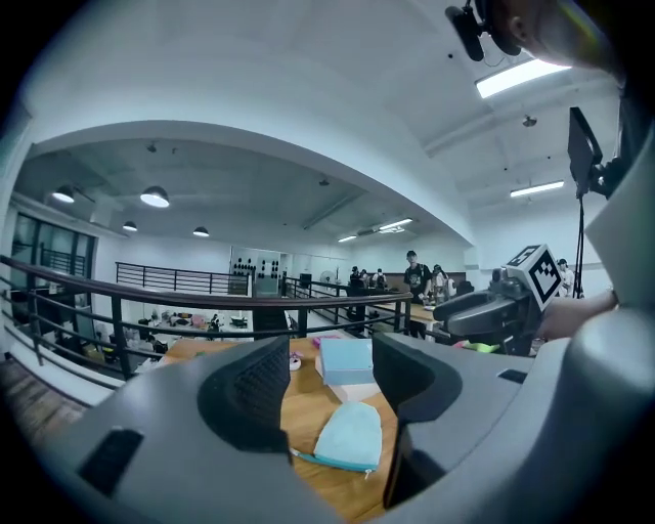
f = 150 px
**Quick one: depth of the spot at (190, 213)? Round it. Say it as you would aloud.**
Fourteen feet

**how far is the spot at (382, 137) from the spot at (190, 213) in real life
Round it. Say it as you would aloud.**
Twenty-one feet

**Depth-wise, which is further back, the spot at (294, 319) or the spot at (246, 134)?**
The spot at (294, 319)

**Which of the spot at (382, 137) and the spot at (250, 322) is at the front, depth-wise?**
The spot at (382, 137)

**what is distance of the spot at (439, 208) to the camera
Round it. Say it as you would aloud.**
Seven feet

